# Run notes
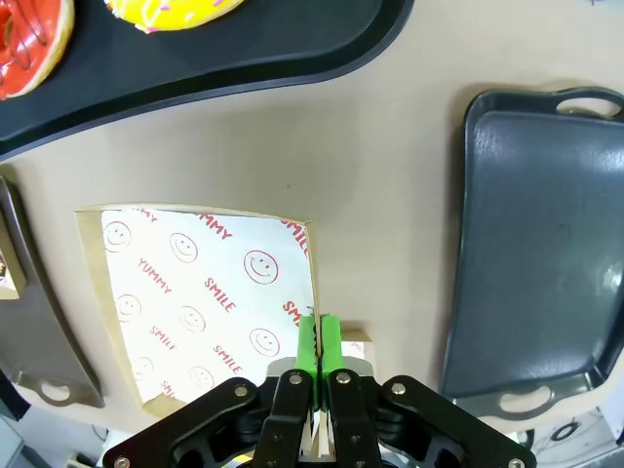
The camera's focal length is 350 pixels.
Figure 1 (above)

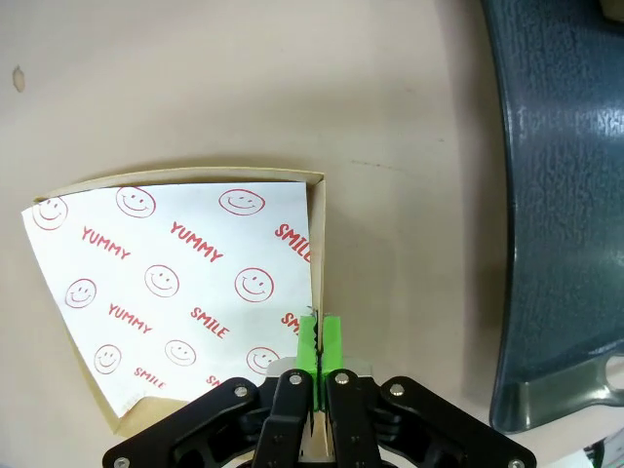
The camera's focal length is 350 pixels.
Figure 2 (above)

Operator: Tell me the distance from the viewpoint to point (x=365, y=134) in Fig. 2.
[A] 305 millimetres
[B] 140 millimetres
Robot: B
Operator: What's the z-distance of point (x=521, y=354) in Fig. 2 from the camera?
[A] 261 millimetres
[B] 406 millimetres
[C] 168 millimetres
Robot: C
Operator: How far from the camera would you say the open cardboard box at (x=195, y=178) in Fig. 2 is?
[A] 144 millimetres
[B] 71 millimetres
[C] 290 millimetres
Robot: A
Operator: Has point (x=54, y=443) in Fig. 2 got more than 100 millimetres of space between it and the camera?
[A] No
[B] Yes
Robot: B
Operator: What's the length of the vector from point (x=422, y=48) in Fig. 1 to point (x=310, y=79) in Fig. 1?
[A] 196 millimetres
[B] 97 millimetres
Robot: B
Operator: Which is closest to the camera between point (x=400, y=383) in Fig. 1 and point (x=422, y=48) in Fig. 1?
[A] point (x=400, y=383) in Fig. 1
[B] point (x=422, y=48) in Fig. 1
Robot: A
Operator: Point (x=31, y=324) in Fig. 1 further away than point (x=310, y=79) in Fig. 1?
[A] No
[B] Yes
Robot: B
